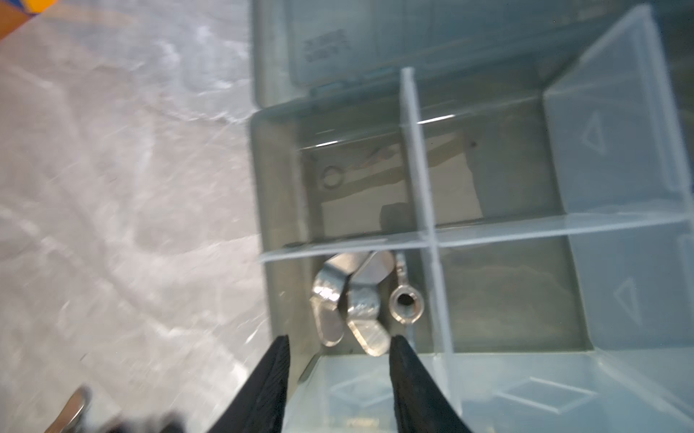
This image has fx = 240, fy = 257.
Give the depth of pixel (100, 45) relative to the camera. It's about 0.209 m away.
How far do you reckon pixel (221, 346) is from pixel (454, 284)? The distance is about 0.162 m.
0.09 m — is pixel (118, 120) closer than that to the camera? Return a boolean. False
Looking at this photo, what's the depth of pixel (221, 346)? Close to 0.173 m.
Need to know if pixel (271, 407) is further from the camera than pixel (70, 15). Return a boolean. False
